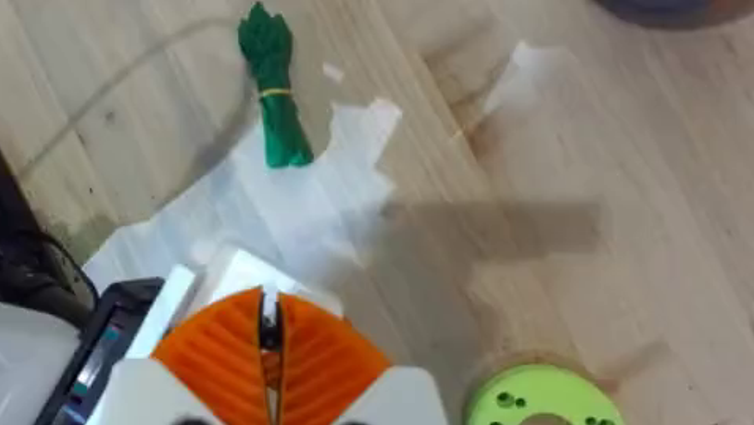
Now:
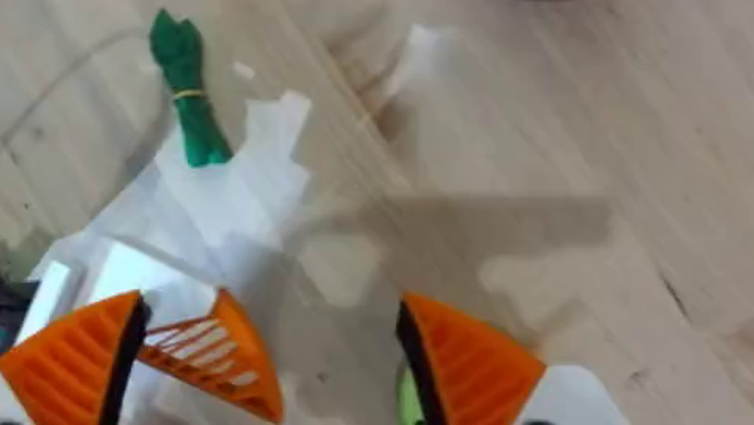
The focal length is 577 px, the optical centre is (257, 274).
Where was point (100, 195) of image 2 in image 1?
[169, 187]
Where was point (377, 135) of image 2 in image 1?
[468, 152]
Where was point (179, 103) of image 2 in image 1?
[266, 101]
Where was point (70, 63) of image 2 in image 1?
[150, 48]
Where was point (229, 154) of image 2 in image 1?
[310, 157]
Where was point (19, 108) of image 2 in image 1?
[92, 89]
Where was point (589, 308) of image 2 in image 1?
[671, 352]
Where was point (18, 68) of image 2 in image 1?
[95, 48]
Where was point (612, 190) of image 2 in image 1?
[710, 233]
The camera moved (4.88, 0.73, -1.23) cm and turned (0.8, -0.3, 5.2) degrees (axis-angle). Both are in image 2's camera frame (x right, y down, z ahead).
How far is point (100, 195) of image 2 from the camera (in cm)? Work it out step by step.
Same point in image 1: (169, 187)
Lens distortion: small
Corrected for the turn = (169, 187) rotated by (-0.8, 0.3, -5.2) degrees = (165, 203)
Shift in x = 165 − 100 = 65 px
Pixels from centre = 165 − 257 = -92 px
Depth = (focal length × move right − pixels from centre × move ahead) ÷ shift = (577 × 4.88 − (-92) × (-1.23)) ÷ 65 = (2815.76 − 113.16) ÷ 65 = 2702.6 ÷ 65 = 41.6 cm
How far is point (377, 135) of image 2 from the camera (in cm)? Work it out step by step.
Same point in image 1: (468, 152)
Lens distortion: small
Corrected for the turn = (468, 152) rotated by (-0.8, 0.3, -5.2) degrees = (459, 141)
Shift in x = 459 − 377 = 82 px
Pixels from centre = 459 − 257 = 202 px
Depth = (focal length × move right − pixels from centre × move ahead) ÷ shift = (577 × 4.88 − 202 × (-1.23)) ÷ 82 = (2815.76 − (-248.46)) ÷ 82 = 3064.22 ÷ 82 = 37.4 cm
